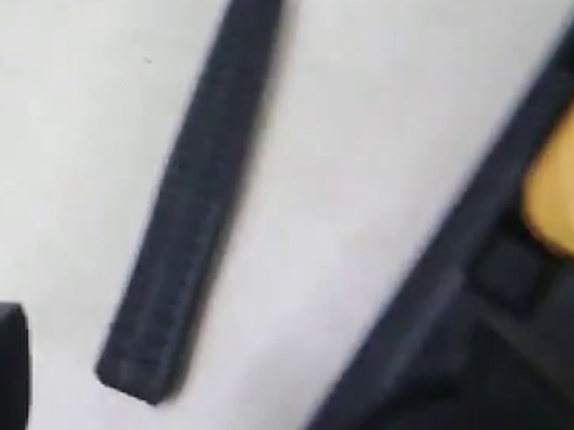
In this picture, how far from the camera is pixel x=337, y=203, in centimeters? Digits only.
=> 23.2
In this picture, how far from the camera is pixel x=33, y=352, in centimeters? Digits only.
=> 23.6
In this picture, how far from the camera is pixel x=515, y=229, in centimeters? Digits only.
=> 20.1
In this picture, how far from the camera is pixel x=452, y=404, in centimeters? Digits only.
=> 19.4
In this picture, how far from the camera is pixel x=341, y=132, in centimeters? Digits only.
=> 23.6
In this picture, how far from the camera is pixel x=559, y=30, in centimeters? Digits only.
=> 23.0
